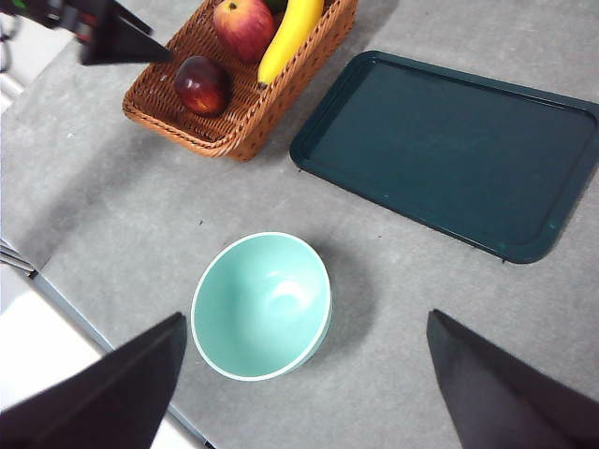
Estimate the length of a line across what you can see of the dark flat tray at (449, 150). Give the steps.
Actual size ≈ 27.1 cm
Edge pixels: (331, 85), (581, 195)
Apparent size = √((581 - 331)² + (195 - 85)²) = 273 px
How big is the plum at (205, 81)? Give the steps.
Actual size ≈ 6.3 cm
Edge pixels: (188, 109), (217, 63)
Apparent size = √((217 - 188)² + (109 - 63)²) = 54 px
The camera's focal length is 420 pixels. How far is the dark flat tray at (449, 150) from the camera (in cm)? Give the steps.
Depth = focal length × actual size / apparent size = 420 × 27.1 / 273 = 41.7 cm
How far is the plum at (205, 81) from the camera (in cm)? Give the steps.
Depth = focal length × actual size / apparent size = 420 × 6.3 / 54 = 49.0 cm
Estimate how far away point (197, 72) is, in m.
0.48
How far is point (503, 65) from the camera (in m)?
0.42
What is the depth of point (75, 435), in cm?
7.3
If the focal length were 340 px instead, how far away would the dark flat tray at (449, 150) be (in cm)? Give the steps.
Depth = focal length × actual size / apparent size = 340 × 27.1 / 273 = 33.8 cm
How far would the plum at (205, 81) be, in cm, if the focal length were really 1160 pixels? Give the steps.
Depth = focal length × actual size / apparent size = 1160 × 6.3 / 54 = 135.3 cm
